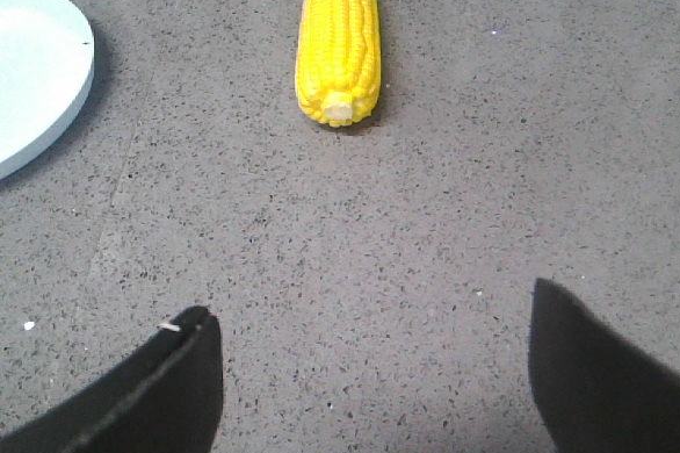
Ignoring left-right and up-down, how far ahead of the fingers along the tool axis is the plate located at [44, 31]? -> Still 11.9 inches.
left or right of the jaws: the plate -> Left for the plate.
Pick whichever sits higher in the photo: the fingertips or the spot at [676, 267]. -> In the photo, the spot at [676, 267] appears higher than the fingertips.
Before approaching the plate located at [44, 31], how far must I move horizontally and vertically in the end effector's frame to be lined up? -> Move the gripper 8.8 inches to the left and 1.3 inches up.
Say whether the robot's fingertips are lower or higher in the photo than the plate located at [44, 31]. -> In the photo, the robot's fingertips appear lower than the plate located at [44, 31].
